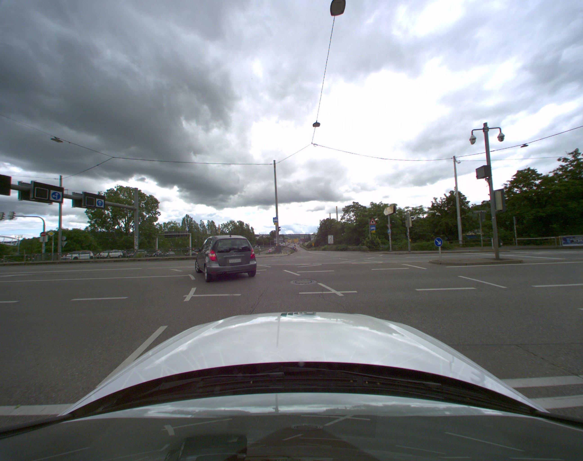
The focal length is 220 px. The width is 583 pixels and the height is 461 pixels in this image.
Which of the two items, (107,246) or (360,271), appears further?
(107,246)

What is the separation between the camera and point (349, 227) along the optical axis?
41.0 metres

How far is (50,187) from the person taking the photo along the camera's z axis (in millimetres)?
15974

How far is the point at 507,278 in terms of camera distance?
20.9ft

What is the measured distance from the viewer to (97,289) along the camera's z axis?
22.8 feet

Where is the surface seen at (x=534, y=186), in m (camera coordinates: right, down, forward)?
(26.81, -4.67, 24.46)

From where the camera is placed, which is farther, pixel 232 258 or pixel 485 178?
pixel 485 178

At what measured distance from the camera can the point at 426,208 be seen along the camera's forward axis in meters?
37.8

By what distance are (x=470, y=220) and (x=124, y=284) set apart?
37.0 meters

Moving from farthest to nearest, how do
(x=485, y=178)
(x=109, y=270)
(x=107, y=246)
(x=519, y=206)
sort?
(x=107, y=246)
(x=519, y=206)
(x=109, y=270)
(x=485, y=178)

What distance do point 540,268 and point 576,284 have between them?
270 cm

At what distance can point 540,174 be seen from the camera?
78.1ft

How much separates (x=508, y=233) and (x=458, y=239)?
4.99 metres

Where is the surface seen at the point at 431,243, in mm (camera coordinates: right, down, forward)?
(16747, 1772, 26811)

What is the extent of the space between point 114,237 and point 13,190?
53.0 meters

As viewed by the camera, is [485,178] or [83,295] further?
[485,178]

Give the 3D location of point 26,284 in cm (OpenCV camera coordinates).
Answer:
(-1048, 213, 848)

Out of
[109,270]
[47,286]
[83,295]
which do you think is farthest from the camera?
[109,270]

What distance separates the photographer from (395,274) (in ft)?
24.9

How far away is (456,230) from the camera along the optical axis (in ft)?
92.6

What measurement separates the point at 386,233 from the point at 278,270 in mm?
29654

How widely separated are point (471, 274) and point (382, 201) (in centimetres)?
3578

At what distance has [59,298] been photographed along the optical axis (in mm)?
5947
